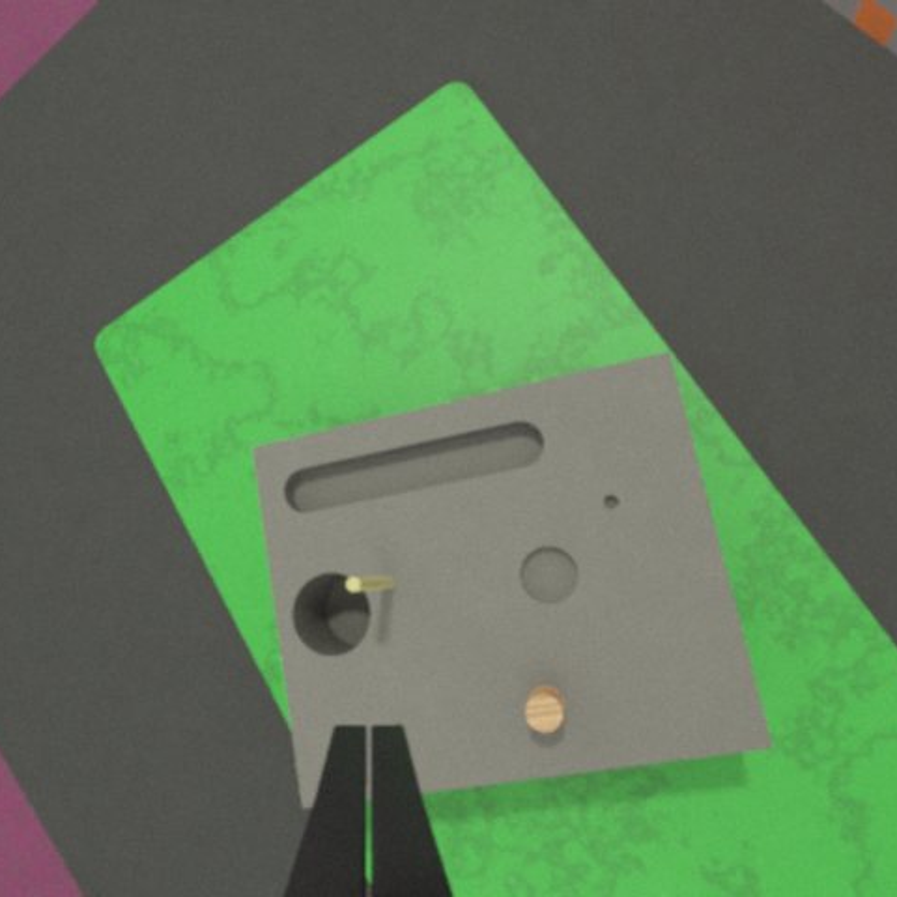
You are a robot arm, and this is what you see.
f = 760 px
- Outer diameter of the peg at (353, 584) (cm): 0.6 cm
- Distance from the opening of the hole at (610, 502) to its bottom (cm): 0.5 cm
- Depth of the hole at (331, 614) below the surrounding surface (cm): 5.2 cm
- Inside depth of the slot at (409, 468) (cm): 1.4 cm
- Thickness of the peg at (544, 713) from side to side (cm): 1.5 cm
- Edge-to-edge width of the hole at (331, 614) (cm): 3.9 cm
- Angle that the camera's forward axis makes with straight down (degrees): 13 degrees
